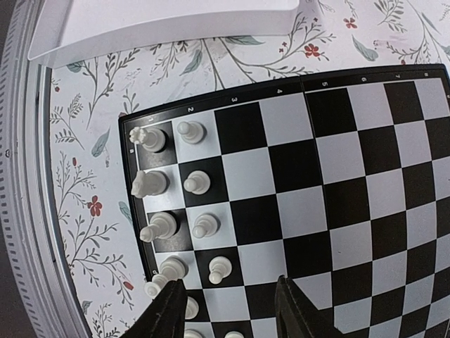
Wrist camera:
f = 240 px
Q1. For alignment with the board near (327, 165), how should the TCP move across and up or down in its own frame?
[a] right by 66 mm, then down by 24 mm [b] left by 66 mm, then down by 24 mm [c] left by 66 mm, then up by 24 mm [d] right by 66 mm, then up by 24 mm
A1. [d]

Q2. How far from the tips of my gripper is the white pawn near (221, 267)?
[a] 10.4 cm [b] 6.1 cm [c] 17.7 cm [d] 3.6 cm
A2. [b]

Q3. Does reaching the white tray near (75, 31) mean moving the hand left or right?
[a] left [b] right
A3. [a]

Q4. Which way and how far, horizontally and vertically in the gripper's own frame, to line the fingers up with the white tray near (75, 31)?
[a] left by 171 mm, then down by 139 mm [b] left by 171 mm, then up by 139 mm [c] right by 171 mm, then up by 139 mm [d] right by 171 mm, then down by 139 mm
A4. [b]

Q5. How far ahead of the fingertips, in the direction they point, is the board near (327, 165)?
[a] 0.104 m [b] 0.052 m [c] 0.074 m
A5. [c]

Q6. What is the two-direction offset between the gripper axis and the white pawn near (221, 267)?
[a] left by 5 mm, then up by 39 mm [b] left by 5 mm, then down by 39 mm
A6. [b]

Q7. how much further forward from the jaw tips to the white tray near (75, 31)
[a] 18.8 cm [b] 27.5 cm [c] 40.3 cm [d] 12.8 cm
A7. [a]

